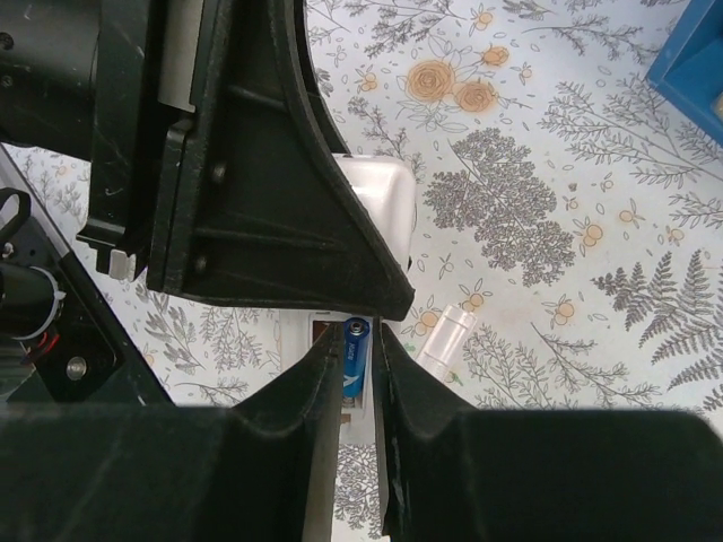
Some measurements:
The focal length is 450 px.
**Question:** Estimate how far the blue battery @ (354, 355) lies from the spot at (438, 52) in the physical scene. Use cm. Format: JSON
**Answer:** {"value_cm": 30.2}

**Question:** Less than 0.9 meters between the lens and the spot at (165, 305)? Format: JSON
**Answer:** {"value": true}

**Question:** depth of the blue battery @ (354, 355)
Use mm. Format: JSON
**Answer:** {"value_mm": 173}

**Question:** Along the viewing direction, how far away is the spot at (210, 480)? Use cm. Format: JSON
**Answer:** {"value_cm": 3.3}

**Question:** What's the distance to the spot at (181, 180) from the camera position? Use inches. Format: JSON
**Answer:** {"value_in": 4.5}

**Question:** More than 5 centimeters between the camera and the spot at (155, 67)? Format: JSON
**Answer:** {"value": true}

